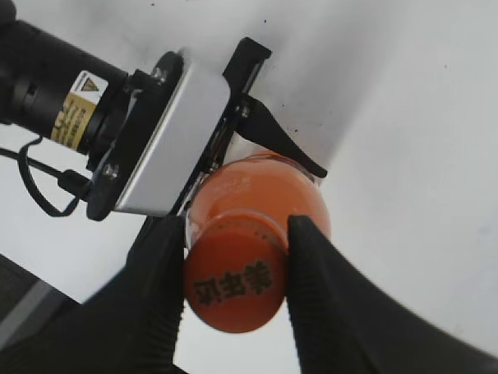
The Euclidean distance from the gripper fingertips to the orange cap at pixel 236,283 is 1.6 centimeters.
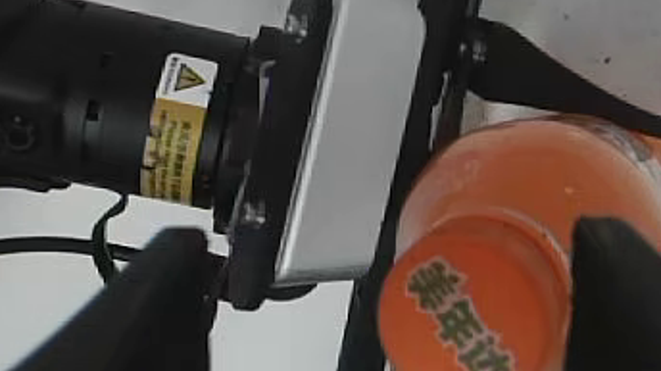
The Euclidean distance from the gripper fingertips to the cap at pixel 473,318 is 3.4 centimeters.
